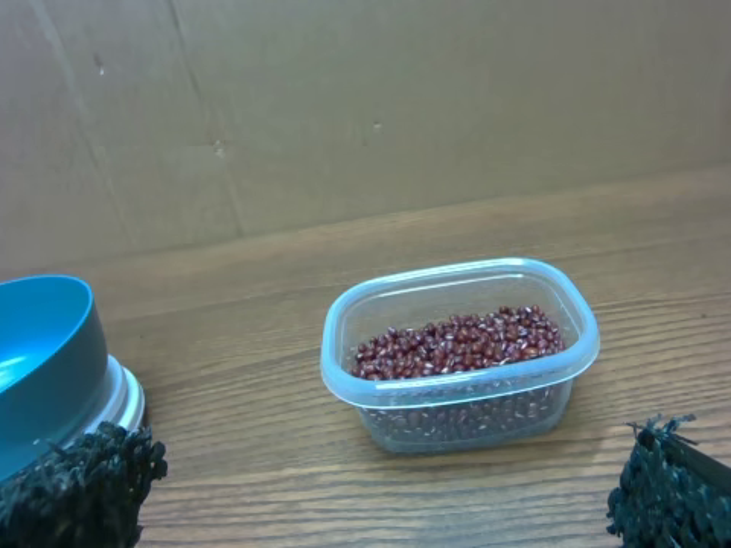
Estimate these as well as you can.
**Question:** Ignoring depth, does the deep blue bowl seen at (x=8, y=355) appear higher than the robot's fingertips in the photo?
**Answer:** Yes.

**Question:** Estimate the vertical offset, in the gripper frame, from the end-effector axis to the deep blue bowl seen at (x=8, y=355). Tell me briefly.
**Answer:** It's 5.5in down.

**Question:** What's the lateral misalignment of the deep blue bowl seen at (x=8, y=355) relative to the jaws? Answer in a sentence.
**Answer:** The sideways correction needed to align the end effector with the deep blue bowl is 11.5in to the left.

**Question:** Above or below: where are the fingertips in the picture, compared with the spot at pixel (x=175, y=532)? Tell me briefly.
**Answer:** The fingertips appear above the spot at pixel (x=175, y=532) in the picture.

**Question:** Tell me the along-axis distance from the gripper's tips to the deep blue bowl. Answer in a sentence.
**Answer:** To be level with the deep blue bowl, the gripper must still advance 9.3in.

